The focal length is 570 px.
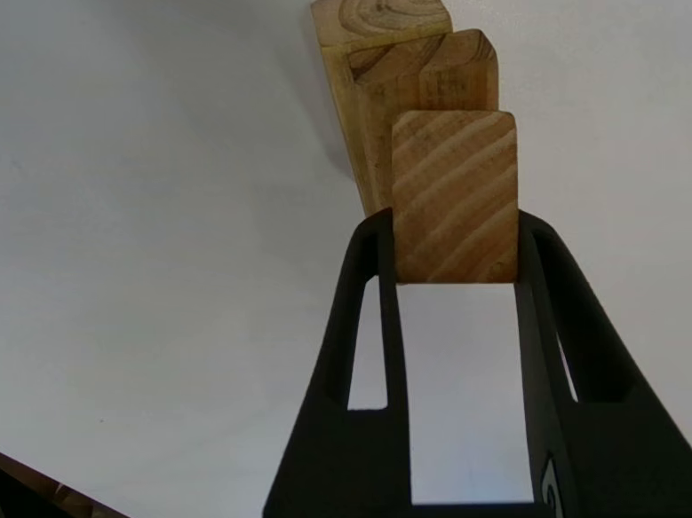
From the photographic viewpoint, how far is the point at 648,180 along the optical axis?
7.77 inches

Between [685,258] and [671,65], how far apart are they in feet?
0.322

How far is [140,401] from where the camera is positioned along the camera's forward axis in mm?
240

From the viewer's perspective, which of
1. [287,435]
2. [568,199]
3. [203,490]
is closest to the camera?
[568,199]

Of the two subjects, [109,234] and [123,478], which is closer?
[109,234]

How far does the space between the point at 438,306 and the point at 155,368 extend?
0.111 m

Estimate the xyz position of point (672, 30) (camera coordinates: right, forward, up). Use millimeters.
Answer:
(98, 159, 68)

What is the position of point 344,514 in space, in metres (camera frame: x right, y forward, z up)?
(0.000, 0.066, -0.029)

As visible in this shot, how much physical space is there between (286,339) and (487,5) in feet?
0.459

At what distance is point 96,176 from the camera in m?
0.169

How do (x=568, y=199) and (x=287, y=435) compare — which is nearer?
(x=568, y=199)

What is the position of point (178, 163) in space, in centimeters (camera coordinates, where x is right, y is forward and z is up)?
(-4.7, 16.9, 2.7)

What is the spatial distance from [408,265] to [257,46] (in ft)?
0.248

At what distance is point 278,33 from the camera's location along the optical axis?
14.8cm

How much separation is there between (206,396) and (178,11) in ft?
0.508

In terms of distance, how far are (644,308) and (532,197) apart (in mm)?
100

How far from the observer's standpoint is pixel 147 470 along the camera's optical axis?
275 millimetres

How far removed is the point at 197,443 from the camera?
0.267 m

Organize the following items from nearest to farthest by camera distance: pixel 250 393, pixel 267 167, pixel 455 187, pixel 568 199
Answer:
pixel 455 187
pixel 267 167
pixel 568 199
pixel 250 393

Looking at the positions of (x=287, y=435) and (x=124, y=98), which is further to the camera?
(x=287, y=435)

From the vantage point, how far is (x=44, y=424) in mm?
241

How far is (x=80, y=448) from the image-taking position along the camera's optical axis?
0.255 metres

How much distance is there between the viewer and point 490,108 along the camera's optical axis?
10.8 centimetres
